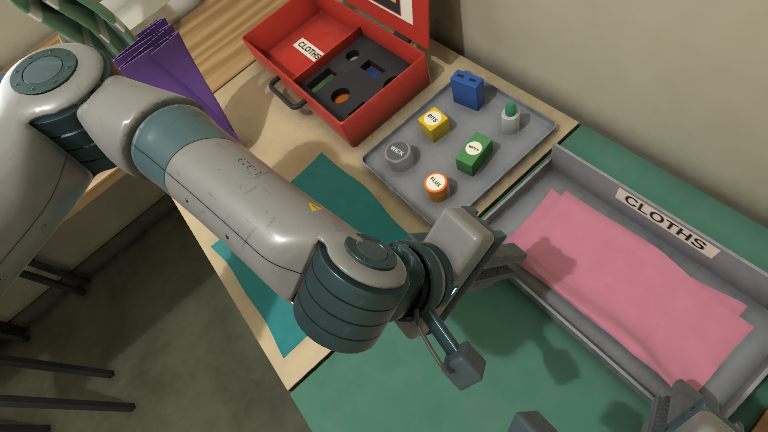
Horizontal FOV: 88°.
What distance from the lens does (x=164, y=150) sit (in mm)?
330

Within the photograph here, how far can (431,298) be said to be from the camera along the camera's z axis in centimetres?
32.1

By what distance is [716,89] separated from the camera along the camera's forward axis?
0.426 metres

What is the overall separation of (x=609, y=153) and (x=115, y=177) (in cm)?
94.9

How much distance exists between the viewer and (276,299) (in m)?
0.611

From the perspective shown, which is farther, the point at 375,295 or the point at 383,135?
the point at 383,135

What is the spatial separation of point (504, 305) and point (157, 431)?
1451 millimetres

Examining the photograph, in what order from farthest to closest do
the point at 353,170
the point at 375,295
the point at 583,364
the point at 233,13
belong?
the point at 233,13
the point at 353,170
the point at 583,364
the point at 375,295

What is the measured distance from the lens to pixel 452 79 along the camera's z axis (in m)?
0.641

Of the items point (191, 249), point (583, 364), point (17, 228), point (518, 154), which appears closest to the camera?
point (17, 228)

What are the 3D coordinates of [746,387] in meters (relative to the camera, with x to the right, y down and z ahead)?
(0.361, 0.171, 0.400)

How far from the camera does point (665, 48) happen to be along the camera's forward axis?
0.439m

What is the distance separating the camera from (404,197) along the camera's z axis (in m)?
0.630

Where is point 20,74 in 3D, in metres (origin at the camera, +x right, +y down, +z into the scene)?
(-0.324, -0.126, 0.358)

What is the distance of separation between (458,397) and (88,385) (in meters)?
1.708

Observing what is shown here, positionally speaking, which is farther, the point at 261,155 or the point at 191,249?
the point at 191,249

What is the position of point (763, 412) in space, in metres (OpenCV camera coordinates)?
(0.383, 0.198, 0.405)

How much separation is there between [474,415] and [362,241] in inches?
12.20

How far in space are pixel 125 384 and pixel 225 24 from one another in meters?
1.369

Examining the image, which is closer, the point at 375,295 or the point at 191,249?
the point at 375,295

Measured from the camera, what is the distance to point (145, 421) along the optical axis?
1.439 metres

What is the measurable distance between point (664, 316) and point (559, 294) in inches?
4.42

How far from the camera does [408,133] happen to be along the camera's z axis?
2.250ft
